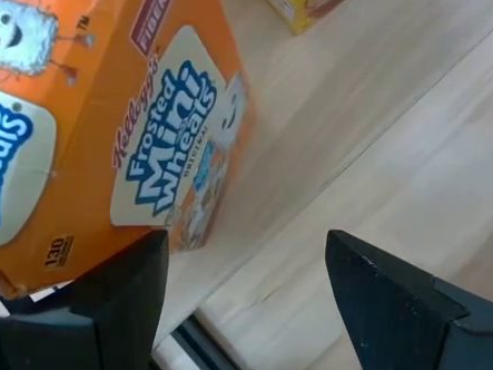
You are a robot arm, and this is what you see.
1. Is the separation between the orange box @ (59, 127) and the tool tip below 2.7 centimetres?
No
